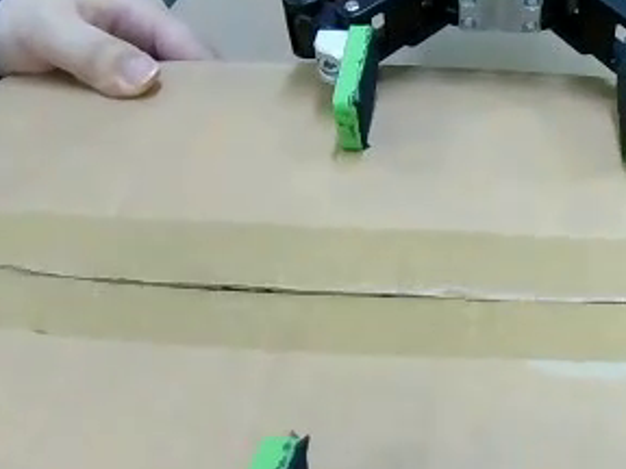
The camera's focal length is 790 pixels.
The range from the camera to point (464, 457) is 15.8 cm.
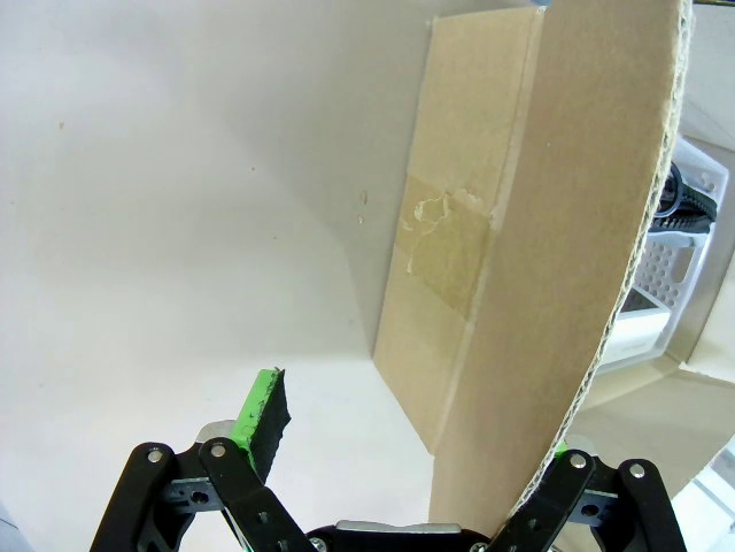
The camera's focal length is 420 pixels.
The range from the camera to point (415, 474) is 42.3 cm.
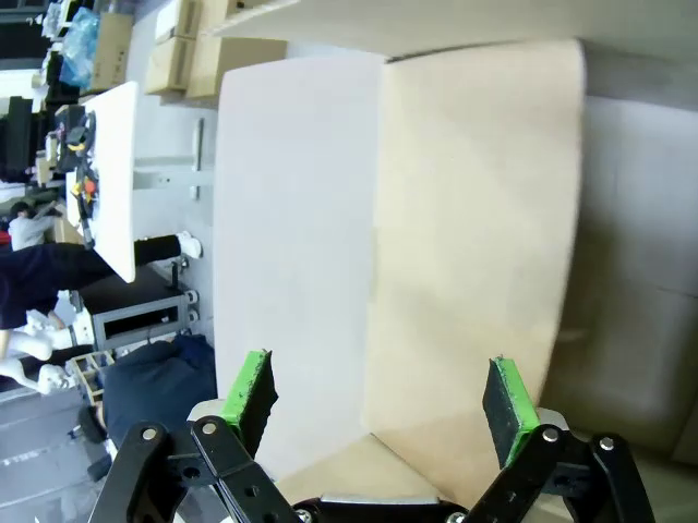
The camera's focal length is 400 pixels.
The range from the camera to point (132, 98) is 92.1 cm.
